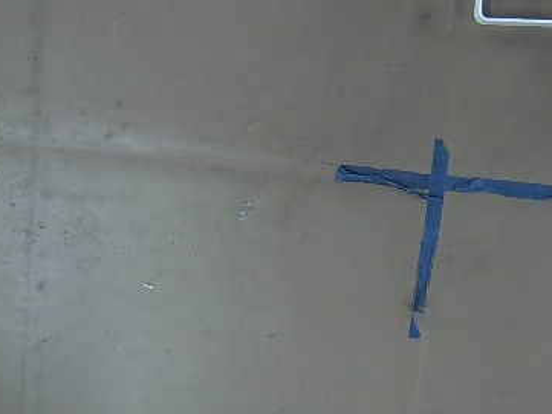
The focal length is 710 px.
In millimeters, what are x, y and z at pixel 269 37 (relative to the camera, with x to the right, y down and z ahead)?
(-3, -103, 439)

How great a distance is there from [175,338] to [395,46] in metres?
0.231

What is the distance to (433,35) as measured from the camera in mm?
432

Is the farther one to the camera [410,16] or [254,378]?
[254,378]

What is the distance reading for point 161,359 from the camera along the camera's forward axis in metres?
0.466

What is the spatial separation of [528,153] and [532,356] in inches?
5.19

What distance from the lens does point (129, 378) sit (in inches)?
18.45

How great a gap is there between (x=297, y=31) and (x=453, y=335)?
0.706 ft

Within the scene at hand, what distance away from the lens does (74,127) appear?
1.488 feet

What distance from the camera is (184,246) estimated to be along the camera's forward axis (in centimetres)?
45.7

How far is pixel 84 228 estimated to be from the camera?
46.0 centimetres

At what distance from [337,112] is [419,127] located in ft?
0.170

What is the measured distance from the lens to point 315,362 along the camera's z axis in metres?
0.459

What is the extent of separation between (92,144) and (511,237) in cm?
26.9

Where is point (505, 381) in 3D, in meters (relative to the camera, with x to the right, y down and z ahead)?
(0.150, 0.114, 0.451)

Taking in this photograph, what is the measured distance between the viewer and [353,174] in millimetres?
444

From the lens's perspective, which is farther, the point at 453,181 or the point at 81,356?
the point at 81,356

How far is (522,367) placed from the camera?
45.0 cm

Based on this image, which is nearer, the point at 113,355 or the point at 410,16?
the point at 410,16

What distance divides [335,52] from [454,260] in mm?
150

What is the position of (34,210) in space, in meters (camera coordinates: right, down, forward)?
(-0.152, 0.002, 0.461)
